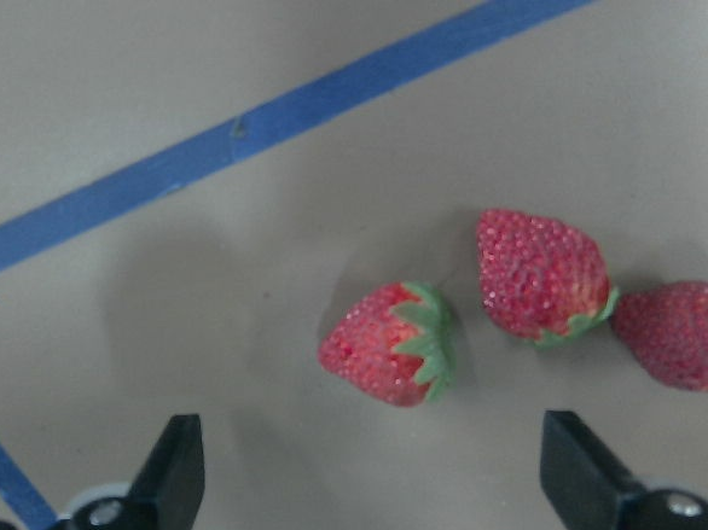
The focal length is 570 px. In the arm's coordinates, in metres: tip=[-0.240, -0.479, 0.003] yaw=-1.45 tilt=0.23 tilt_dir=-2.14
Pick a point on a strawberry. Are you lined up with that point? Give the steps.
Strawberry: pixel (389, 347)
Spot straight below the gripper: (363, 403)
Offset right in the image ≈ 0.001 m
Offset up in the image ≈ 0.031 m
Image right, in the arm's axes = (cos(yaw), sin(yaw)) = (cos(-1.45), sin(-1.45)) = (0.121, -0.993)
Image up, in the arm's axes = (-sin(yaw), cos(yaw)) = (0.993, 0.121)
Move = offset right * image right + offset up * image up = 0.001 * (0.121, -0.993) + 0.031 * (0.993, 0.121) = (0.031, 0.003) m
New position = tip + move = (-0.240, -0.479) + (0.031, 0.003) = (-0.209, -0.476) m
Distance to move = sqrt(0.031^2 + 0.003^2) = 0.031 m
Lined up (within 0.02 m)? 0.031 >= 0.02, so no
